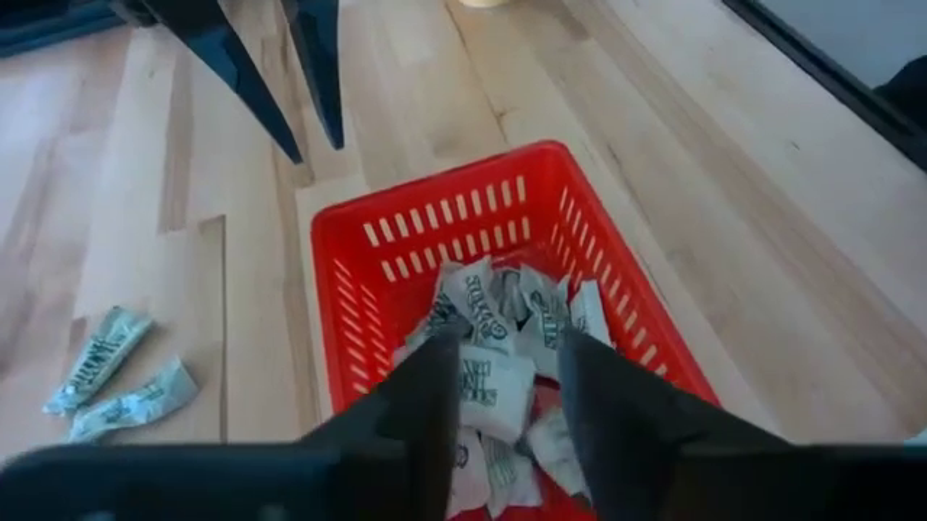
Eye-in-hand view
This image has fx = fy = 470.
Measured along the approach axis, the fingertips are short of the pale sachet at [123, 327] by 12.0 centimetres.
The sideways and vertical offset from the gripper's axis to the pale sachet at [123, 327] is 19.1 centimetres to the left and 5.8 centimetres down.
